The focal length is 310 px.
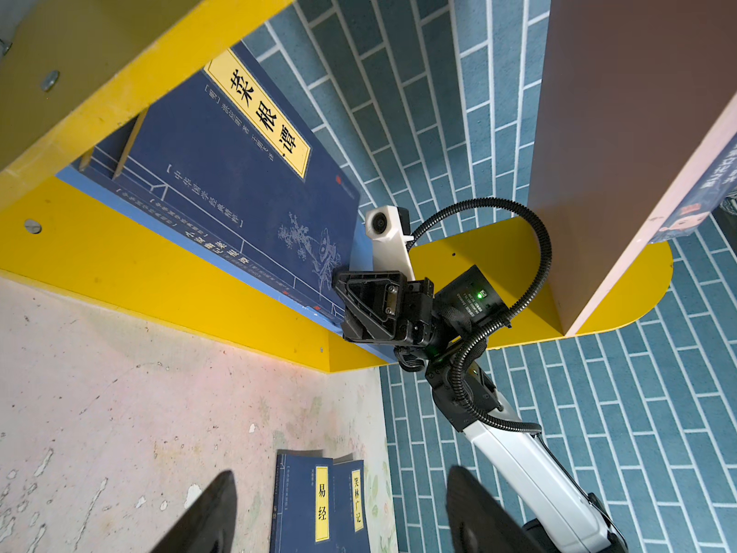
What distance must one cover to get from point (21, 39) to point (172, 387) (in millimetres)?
274

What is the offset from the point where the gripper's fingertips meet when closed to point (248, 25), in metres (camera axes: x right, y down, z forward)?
(-0.027, -0.128, 0.006)

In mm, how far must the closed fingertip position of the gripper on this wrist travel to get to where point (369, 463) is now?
682

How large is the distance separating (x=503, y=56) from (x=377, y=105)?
0.585 feet

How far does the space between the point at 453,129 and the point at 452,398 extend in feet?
1.403

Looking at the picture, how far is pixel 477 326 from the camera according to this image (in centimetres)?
34.0

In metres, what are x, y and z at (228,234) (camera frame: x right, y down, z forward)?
(-0.088, -0.024, 0.187)

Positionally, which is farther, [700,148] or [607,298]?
[607,298]

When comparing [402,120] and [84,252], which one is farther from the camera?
[402,120]

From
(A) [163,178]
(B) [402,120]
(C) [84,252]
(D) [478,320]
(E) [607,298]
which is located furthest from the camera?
(B) [402,120]

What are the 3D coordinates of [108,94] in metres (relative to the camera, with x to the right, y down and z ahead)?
(-0.091, -0.059, 0.106)

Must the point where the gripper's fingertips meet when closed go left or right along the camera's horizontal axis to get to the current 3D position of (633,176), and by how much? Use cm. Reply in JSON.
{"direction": "right", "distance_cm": 17.9}

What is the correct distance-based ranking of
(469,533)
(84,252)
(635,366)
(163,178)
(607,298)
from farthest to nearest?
(635,366)
(607,298)
(84,252)
(163,178)
(469,533)

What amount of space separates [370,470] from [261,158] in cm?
67.5

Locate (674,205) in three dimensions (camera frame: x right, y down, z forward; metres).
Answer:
(0.178, -0.038, 0.204)

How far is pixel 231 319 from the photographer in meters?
0.372

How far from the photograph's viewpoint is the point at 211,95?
0.624 ft

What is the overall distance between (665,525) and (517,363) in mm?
376

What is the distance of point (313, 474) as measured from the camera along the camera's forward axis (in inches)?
17.71

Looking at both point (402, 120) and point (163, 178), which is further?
point (402, 120)

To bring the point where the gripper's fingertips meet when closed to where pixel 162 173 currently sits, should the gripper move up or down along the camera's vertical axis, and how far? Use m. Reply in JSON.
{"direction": "up", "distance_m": 0.108}

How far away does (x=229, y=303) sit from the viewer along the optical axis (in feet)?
1.233

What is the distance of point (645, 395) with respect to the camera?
2.358ft

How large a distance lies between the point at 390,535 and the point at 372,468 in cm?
16.5

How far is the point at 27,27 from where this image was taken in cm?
21.0

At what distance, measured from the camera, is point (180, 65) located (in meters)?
0.102

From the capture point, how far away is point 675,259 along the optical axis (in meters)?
0.789
